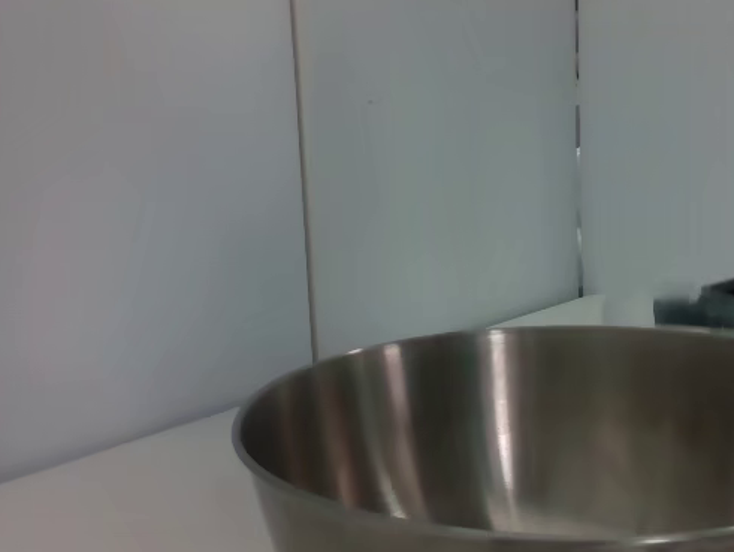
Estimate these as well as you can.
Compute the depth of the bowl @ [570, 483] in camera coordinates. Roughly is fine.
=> Approx. 15 inches
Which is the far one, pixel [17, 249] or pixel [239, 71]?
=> Pixel [239, 71]
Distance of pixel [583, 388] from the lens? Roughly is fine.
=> Approx. 15 inches
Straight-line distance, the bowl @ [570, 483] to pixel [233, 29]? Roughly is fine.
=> Approx. 15 inches
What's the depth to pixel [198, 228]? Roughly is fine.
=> Approx. 24 inches
